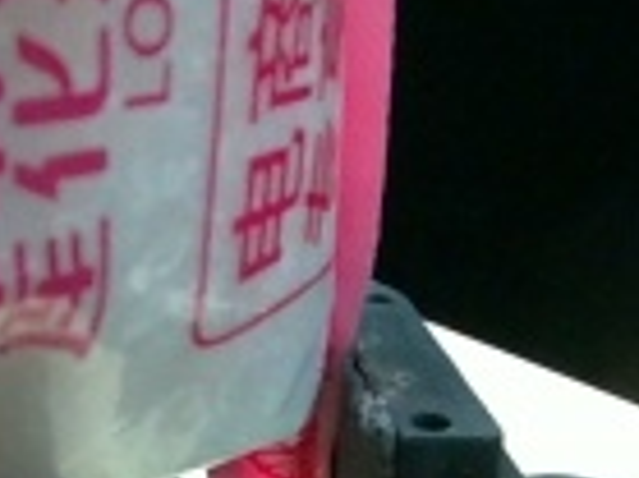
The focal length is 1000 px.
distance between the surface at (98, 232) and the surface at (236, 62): 14 millimeters
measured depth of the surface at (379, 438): 78 millimeters
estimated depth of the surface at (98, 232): 63 millimeters
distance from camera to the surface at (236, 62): 66 millimeters
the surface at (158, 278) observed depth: 68 millimeters
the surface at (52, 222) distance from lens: 61 millimeters
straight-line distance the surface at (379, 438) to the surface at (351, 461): 7 millimeters
